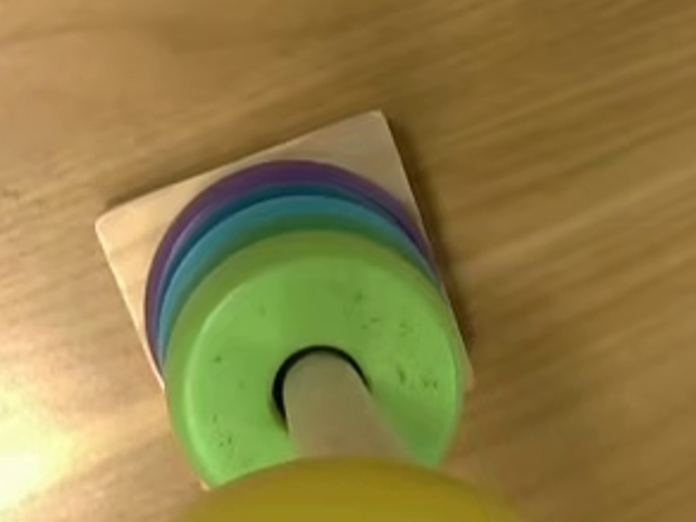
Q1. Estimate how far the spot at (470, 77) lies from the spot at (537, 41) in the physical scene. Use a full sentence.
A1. The segment joining the spot at (537, 41) and the spot at (470, 77) has a length of 2.2 centimeters.

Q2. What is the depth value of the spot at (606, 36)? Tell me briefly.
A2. The spot at (606, 36) sits 28.2 centimeters from the camera.

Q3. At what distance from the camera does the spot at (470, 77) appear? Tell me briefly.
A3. The spot at (470, 77) sits 27.8 centimeters from the camera.

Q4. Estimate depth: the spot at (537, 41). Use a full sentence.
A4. The distance between the lens and the spot at (537, 41) is 28.0 centimeters.

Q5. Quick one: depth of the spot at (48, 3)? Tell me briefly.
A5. The spot at (48, 3) is at a depth of 26.0 centimeters.

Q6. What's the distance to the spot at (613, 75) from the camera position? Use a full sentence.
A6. Seen from the camera, the spot at (613, 75) lies at a depth of 28.4 centimeters.

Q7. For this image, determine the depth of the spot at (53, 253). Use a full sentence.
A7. The camera sees the spot at (53, 253) at a depth of 26.7 centimeters.

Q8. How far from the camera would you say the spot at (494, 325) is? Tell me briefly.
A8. The camera depth at the spot at (494, 325) is 28.7 centimeters.

